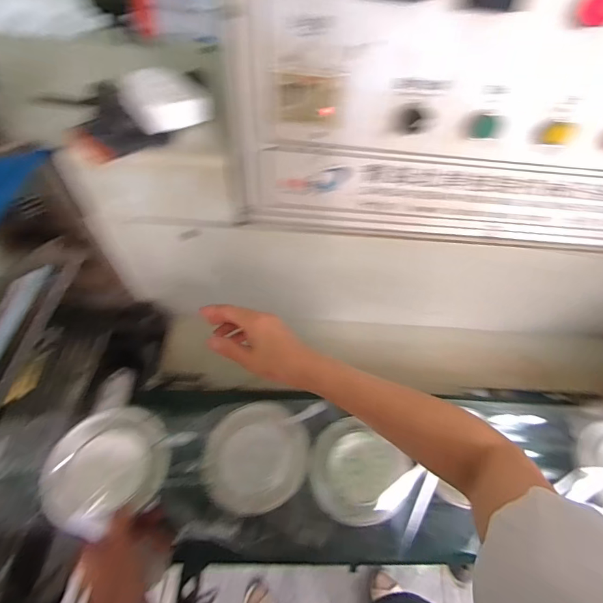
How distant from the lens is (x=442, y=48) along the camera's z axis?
320 millimetres

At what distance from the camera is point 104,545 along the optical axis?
0.432m

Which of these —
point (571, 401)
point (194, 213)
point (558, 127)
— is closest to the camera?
point (558, 127)

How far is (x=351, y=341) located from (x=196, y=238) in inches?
12.24

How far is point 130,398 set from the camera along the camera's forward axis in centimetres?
66.5

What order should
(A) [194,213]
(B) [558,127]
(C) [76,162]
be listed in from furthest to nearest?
(A) [194,213] > (C) [76,162] > (B) [558,127]

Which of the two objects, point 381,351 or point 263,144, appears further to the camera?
point 381,351

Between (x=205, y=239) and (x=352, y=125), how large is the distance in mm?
242

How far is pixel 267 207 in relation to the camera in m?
0.470

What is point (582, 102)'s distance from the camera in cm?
34.0

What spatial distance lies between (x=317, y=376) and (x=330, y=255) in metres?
0.259

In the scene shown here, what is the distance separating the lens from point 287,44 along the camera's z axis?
1.088 ft

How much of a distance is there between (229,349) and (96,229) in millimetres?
257

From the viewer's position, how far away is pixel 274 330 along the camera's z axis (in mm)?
412

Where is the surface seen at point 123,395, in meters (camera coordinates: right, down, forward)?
(-0.278, 0.145, 0.661)

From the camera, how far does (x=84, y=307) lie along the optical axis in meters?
0.625

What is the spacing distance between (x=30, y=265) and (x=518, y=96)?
1.753ft

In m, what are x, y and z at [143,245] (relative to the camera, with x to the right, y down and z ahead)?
(-0.214, -0.080, 0.552)

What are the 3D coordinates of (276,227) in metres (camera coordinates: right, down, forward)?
(-0.030, -0.099, 0.504)

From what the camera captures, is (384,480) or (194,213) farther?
(194,213)

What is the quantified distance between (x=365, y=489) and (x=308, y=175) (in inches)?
14.04

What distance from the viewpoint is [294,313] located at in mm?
646

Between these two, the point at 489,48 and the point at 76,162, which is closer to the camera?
the point at 489,48
